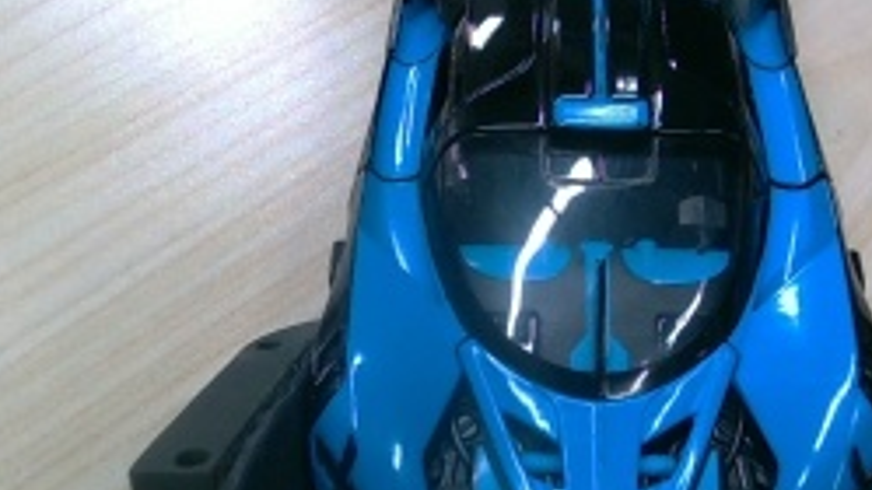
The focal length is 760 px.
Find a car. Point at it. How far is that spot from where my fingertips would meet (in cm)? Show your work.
Where the fingertips would meet: pixel (580, 372), depth ≈ 11.4 cm
Car: pixel (604, 453), depth ≈ 7.6 cm
Forward = object depth - fingertip depth = 7.6 - 11.4 = -3.8 cm
Right of the fingertips ≈ -0.1 cm
Down from the fingertips ≈ 0.6 cm
Total distance = √(forward² + right² + down²) = √((-3.8)² + (-0.1)² + 0.6²) = 3.8 cm
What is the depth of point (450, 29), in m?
0.10
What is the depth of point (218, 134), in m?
0.14
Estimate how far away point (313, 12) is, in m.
0.16
